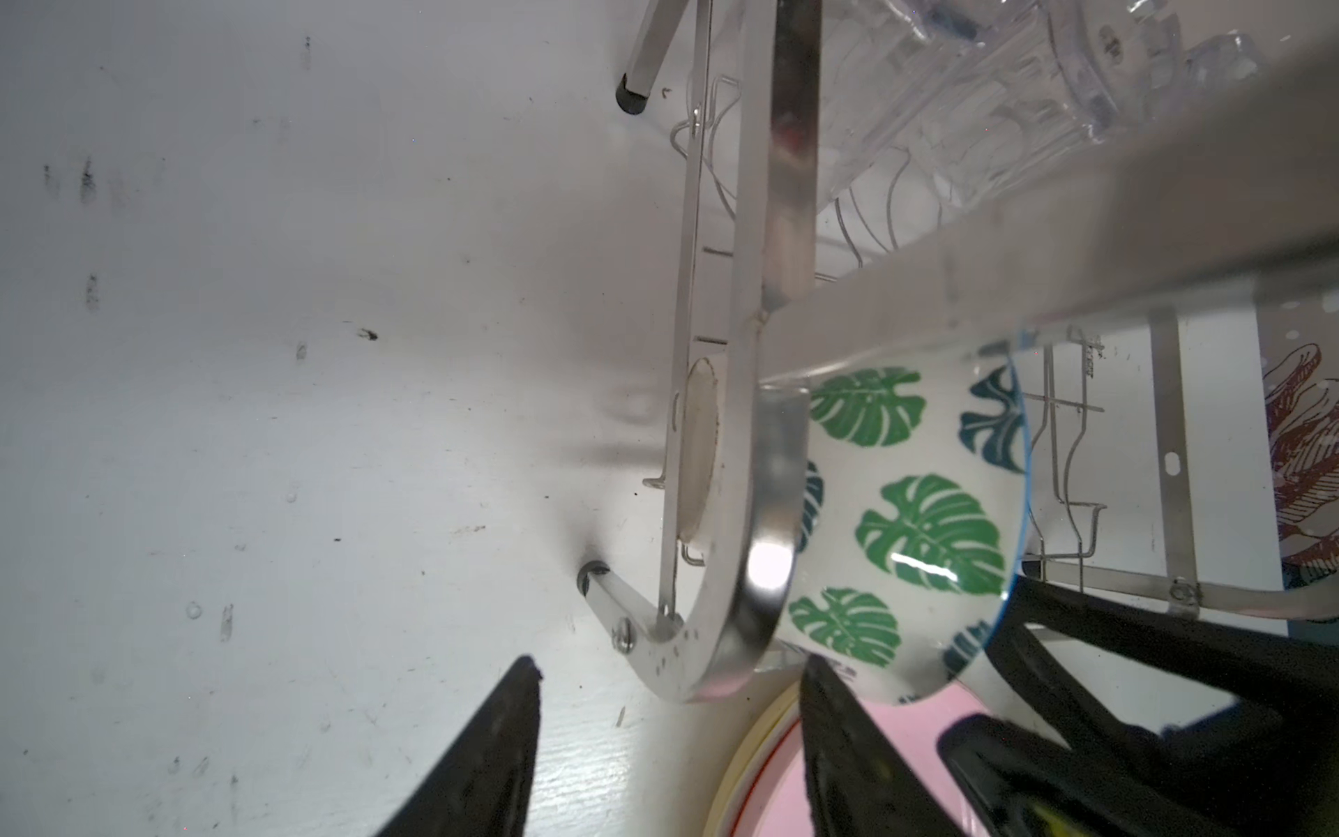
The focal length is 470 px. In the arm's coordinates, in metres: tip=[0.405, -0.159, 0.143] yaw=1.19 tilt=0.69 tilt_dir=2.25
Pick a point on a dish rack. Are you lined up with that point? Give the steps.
Dish rack: pixel (1034, 254)
Where the gripper would land if lowered vertically: (554, 563)
Offset right in the picture ~ 0.019 m
Offset up in the picture ~ 0.060 m
Picture right, in the arm's axes = (cos(yaw), sin(yaw)) = (cos(1.19), sin(1.19)) = (0.372, 0.928)
Picture up, in the arm's axes = (-sin(yaw), cos(yaw)) = (-0.928, 0.372)
Move = offset right * picture right + offset up * picture up = 0.019 * (0.372, 0.928) + 0.060 * (-0.928, 0.372) = (-0.049, 0.040) m
New position = tip + move = (0.405, -0.159) + (-0.049, 0.040) = (0.356, -0.119) m
Distance to move = sqrt((-0.049)**2 + 0.040**2) = 0.063 m
Lined up (within 0.02 m)? 0.063 >= 0.02, so no
